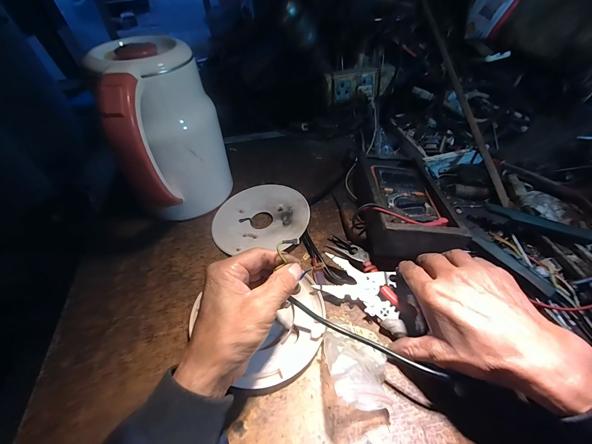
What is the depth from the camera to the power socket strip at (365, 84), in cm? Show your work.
Edges: (325, 86), (394, 74)
True size across the view ≈ 12.9 cm
Size in pixels = √((394 - 325)² + (86 - 74)²) = 70 px
Focal length ≈ 280 px
Distance = focal length × true size / size in pixels = 280 × 12.9 / 70 = 51.6 cm
